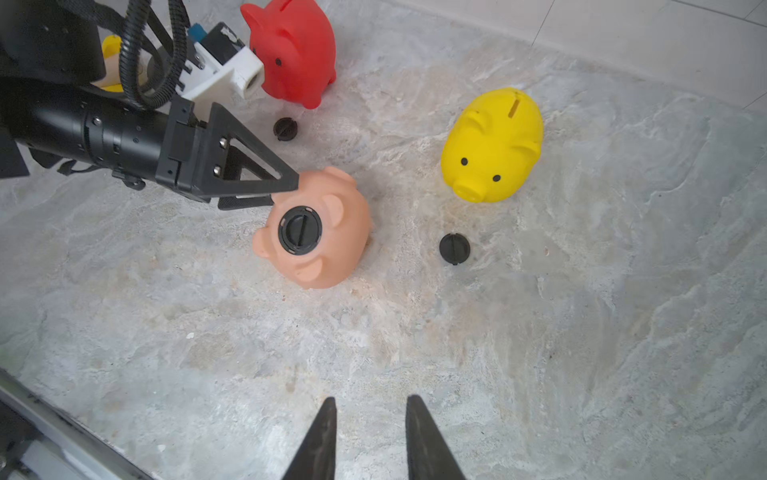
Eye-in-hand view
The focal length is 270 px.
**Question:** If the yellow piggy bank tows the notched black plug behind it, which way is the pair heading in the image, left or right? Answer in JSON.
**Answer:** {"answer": "right"}

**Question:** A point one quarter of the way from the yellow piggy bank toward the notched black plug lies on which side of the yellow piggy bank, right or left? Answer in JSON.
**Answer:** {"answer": "left"}

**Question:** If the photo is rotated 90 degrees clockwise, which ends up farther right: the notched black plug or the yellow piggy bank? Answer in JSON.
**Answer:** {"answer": "the yellow piggy bank"}

